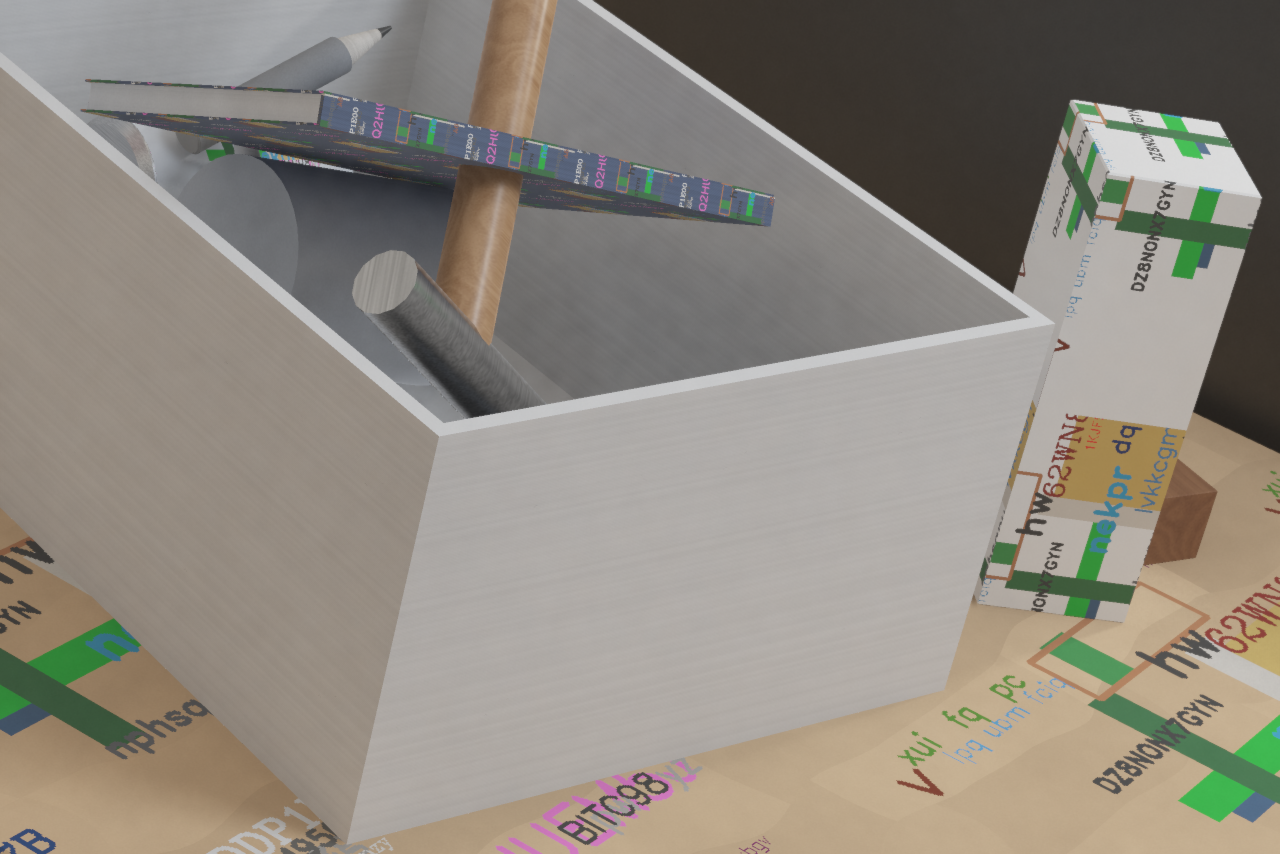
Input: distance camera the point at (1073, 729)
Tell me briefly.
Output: Roughly 1.64 m from the viewpoint.
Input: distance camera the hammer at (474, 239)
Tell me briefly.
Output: Roughly 1.52 m from the viewpoint.
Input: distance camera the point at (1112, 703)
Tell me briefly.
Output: Roughly 1.67 m from the viewpoint.
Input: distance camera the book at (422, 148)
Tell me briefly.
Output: Roughly 1.50 m from the viewpoint.
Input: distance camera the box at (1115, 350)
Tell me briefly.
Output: Roughly 1.66 m from the viewpoint.
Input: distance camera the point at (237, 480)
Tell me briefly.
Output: Roughly 1.47 m from the viewpoint.
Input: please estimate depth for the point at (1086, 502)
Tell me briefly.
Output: Depth: 1.69 m.
